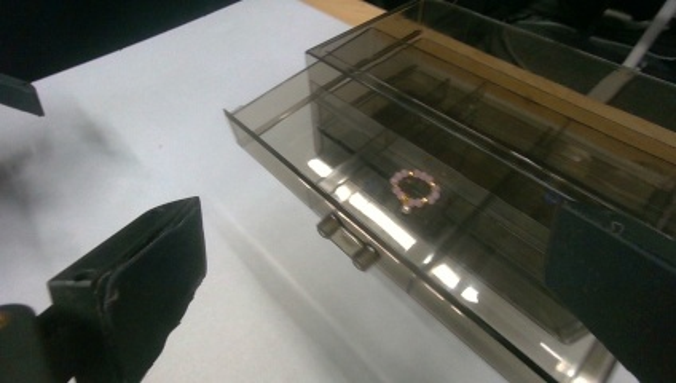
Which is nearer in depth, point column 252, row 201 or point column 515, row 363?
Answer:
Point column 515, row 363.
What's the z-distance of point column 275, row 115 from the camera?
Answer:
0.235 m.
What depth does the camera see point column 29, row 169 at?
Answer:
0.323 m.
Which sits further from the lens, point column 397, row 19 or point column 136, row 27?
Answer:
Point column 136, row 27.
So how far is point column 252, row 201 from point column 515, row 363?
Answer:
0.222 m.
